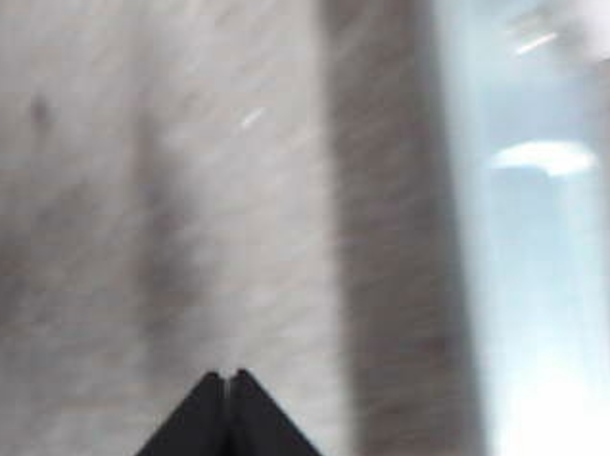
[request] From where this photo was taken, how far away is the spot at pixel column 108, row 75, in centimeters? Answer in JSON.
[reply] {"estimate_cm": 15.8}
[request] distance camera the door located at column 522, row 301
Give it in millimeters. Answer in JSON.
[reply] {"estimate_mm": 146}
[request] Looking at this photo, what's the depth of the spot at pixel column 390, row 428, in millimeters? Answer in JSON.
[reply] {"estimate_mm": 181}
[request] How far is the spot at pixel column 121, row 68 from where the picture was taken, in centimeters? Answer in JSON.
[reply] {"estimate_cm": 16.0}
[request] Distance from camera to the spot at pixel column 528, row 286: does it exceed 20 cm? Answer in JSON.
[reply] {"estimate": false}
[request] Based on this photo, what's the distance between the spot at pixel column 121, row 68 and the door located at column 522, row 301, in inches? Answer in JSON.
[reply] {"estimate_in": 3.2}
